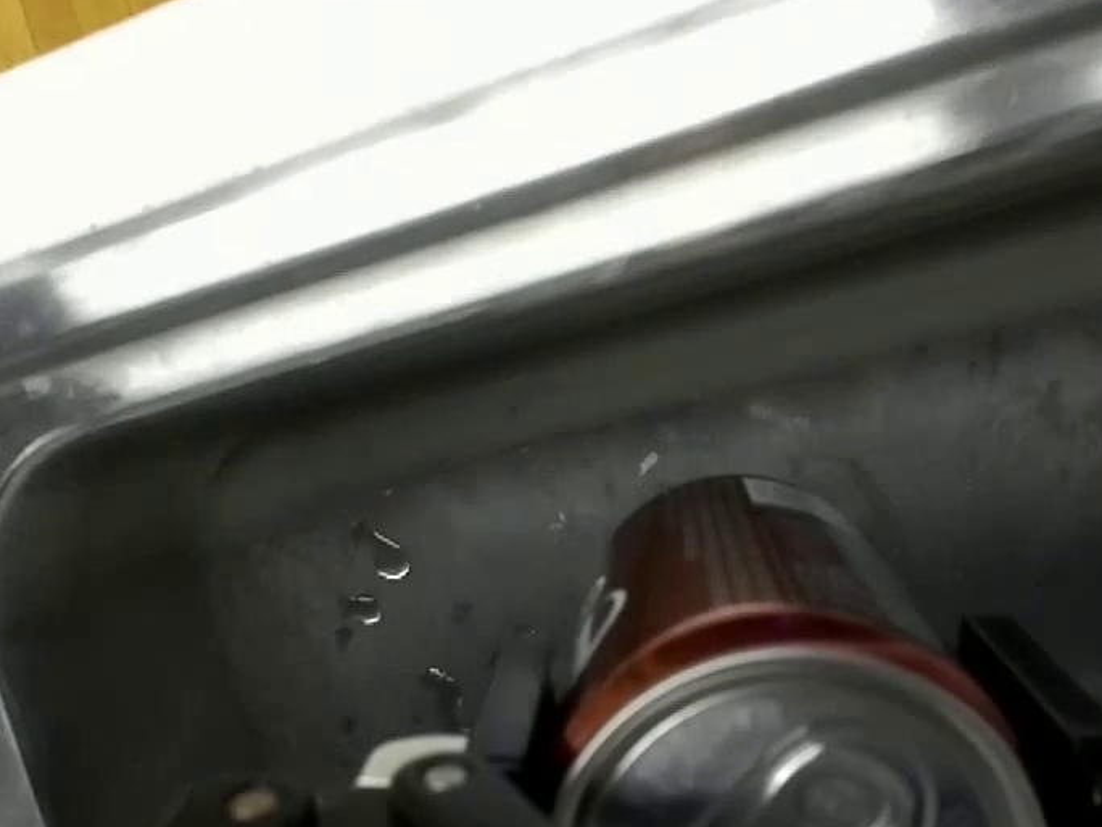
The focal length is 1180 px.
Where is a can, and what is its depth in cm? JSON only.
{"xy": [796, 769], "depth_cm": 11.9}
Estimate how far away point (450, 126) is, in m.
0.239
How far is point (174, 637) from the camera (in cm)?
35.6
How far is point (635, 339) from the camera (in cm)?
33.4
